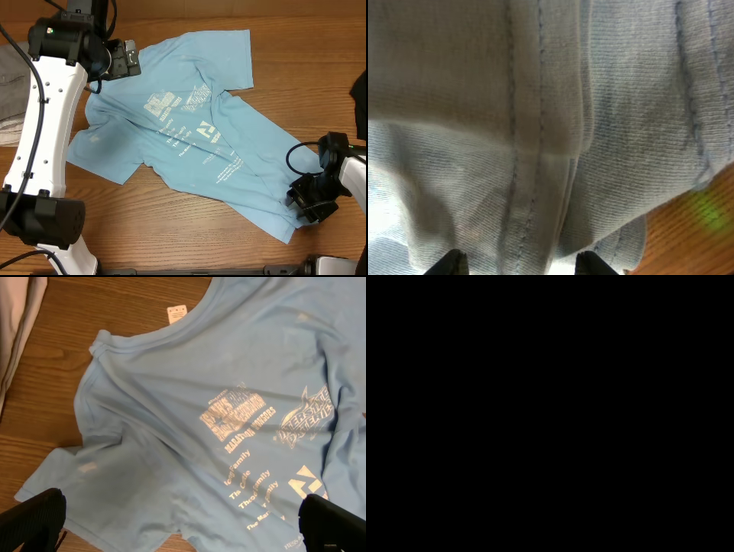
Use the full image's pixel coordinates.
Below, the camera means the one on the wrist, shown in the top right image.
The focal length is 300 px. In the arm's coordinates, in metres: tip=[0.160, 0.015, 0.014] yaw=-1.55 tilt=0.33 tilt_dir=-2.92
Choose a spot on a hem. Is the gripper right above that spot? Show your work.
Hem: at (533, 129)
Going straight down, the gripper lands at: (519, 266)
Gap right in the picture ≈ 0.004 m
Gap up in the picture ≈ 0.044 m
Picture right, in the arm's axes = (cos(yaw), sin(yaw)) = (cos(-1.55), sin(-1.55)) = (0.021, -1.000)
Picture up, in the arm's axes = (-sin(yaw), cos(yaw)) = (1.000, 0.021)
Move = gap right · picture right + gap up · picture up = 0.004 · (0.021, -1.000) + 0.044 · (1.000, 0.021) = (0.044, -0.003) m
Target = tip + move = (0.160, 0.015) + (0.044, -0.003) = (0.204, 0.012) m
Length of the move = √(0.044² + (-0.003)²) = 0.044 m
Lined up (within 0.02 m)? 0.044 ≥ 0.02, so no
